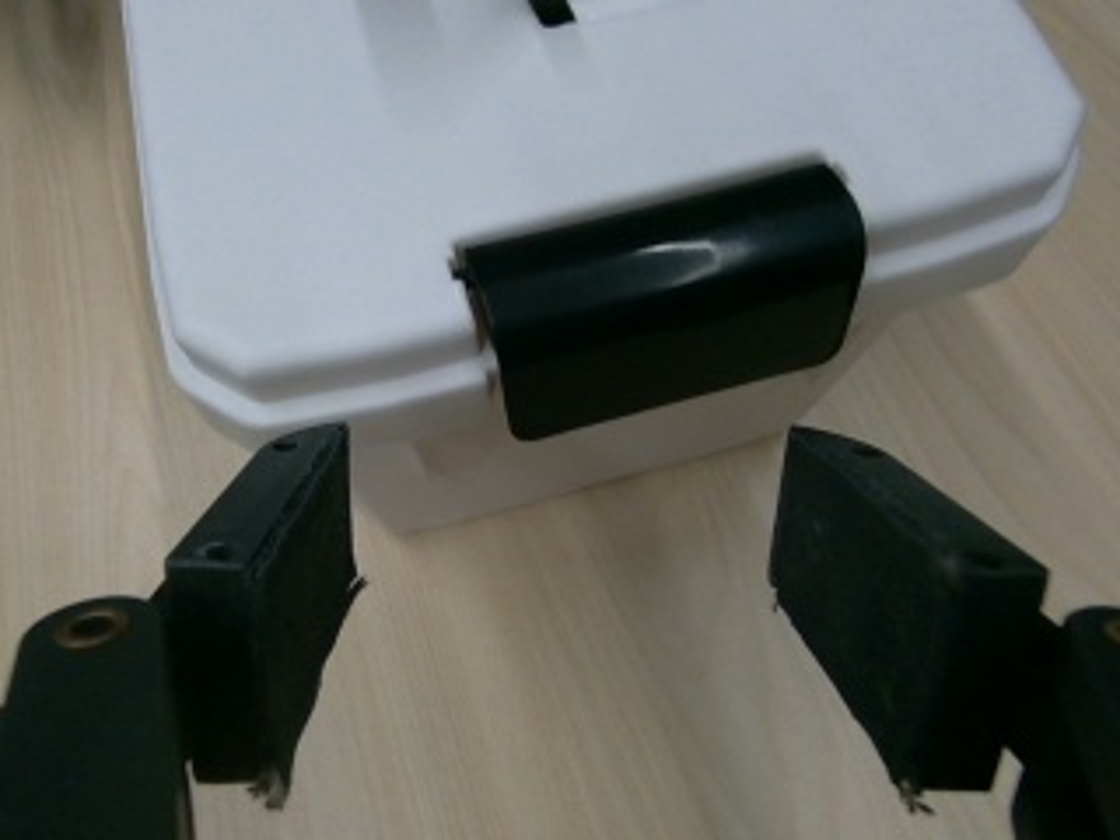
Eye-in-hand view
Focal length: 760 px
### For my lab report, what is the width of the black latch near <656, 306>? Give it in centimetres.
3.6 cm

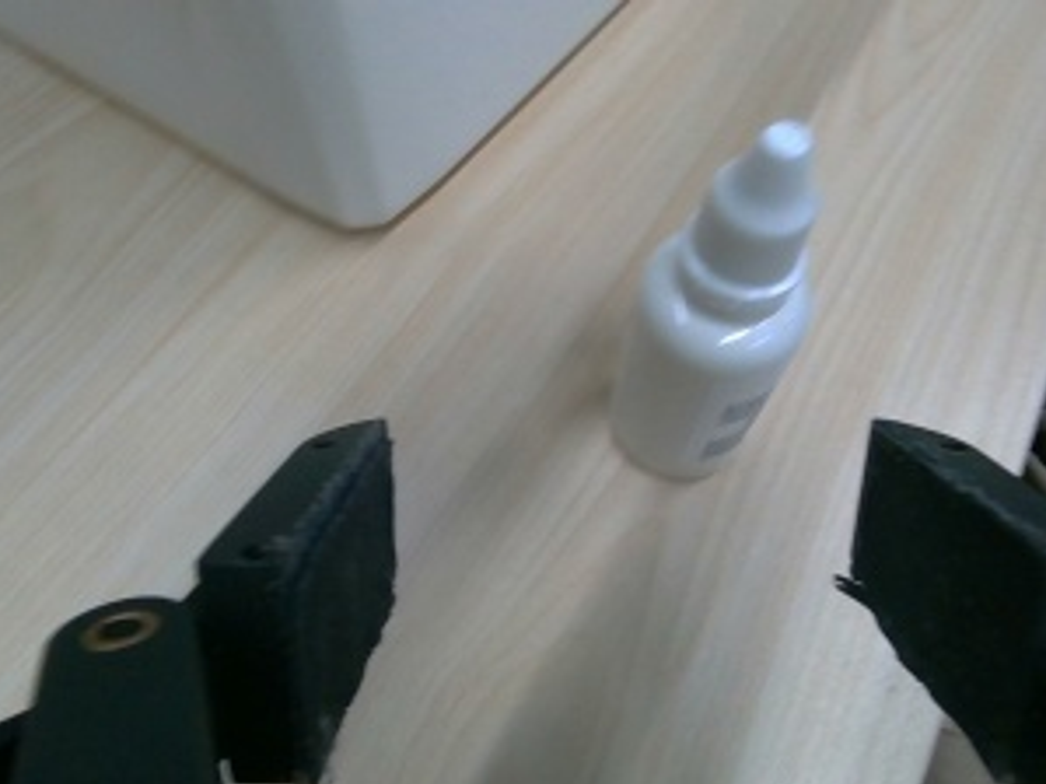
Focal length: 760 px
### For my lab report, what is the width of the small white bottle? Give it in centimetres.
2.8 cm

